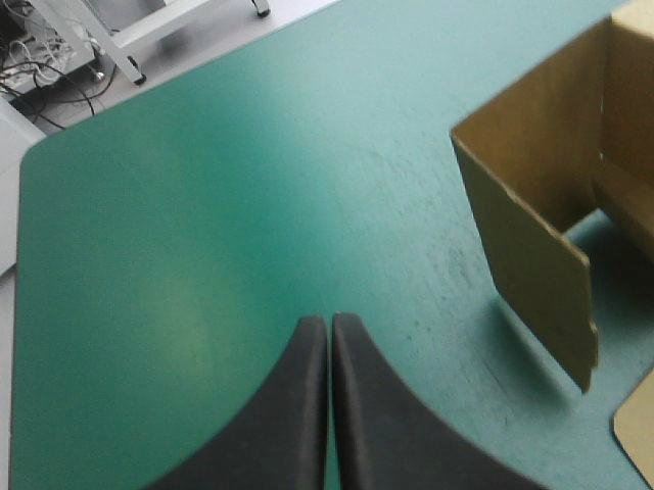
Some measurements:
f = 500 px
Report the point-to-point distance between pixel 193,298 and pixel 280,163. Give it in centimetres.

Approx. 16.4 centimeters

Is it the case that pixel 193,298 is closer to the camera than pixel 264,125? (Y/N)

Y

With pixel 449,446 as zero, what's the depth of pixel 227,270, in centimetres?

Approx. 41.8 centimeters

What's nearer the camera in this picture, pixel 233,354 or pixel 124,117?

Pixel 233,354

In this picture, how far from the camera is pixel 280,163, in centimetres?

Approx. 53.4 centimeters

